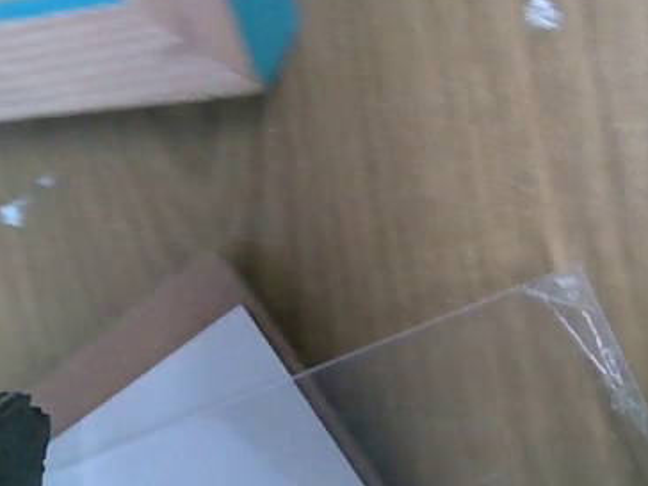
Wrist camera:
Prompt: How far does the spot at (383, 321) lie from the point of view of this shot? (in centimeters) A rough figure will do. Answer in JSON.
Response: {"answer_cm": 11}

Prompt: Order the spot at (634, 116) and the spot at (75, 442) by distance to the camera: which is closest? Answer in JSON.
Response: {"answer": "spot at (634, 116)"}

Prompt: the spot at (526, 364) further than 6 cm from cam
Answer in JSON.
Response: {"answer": true}

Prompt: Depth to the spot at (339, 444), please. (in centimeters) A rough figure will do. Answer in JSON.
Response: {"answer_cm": 11}

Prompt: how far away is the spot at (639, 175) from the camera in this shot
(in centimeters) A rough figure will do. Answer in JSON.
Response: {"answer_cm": 9}

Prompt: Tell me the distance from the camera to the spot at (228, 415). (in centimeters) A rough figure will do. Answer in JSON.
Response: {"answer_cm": 12}

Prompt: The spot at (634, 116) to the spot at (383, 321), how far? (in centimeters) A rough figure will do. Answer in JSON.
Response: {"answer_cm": 5}

